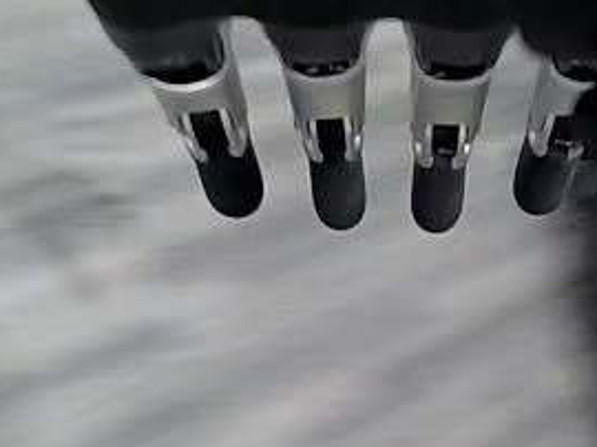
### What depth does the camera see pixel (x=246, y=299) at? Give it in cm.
66.0 cm.

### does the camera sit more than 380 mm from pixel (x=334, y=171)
no

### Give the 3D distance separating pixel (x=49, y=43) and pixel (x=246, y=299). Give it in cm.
I get 26.8 cm.

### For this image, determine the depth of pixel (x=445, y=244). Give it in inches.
That's 29.3 in.

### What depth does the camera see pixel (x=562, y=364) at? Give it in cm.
74.6 cm, roughly.

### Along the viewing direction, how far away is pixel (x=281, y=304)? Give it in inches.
Roughly 26.3 in.

